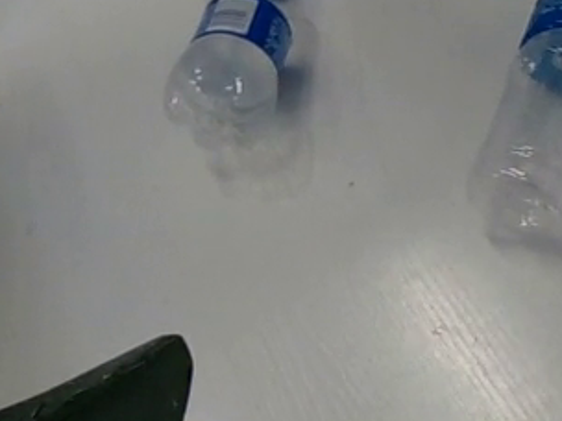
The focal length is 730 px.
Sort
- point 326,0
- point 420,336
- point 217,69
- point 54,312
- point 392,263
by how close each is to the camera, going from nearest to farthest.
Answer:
point 420,336
point 392,263
point 217,69
point 54,312
point 326,0

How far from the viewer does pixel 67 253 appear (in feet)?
1.621

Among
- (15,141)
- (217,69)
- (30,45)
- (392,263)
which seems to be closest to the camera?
(392,263)

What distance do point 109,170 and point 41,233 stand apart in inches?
2.36

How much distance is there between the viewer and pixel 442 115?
0.434 metres

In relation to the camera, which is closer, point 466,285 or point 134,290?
point 466,285

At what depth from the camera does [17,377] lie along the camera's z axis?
0.464 m

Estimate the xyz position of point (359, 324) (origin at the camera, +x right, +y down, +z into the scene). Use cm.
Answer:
(4.3, 6.2, 39.2)

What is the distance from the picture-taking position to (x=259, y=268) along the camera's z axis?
43.3 centimetres

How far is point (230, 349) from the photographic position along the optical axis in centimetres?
41.6

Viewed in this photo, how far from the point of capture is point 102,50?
57.4 cm

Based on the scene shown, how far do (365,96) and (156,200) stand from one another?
5.85 inches

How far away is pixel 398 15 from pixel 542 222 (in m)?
0.184

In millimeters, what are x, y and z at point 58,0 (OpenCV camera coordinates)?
(-170, -163, 621)

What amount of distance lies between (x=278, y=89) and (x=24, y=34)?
0.263m

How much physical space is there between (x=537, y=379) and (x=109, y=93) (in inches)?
14.20

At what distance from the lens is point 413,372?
36.7 cm

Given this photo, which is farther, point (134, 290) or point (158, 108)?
point (158, 108)

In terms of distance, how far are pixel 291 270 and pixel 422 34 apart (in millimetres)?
177

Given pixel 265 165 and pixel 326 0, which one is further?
pixel 326 0

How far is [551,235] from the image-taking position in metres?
0.371

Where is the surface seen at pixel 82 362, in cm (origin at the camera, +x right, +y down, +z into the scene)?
(-11.5, 9.1, 45.0)

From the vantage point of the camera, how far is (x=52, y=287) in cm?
48.6
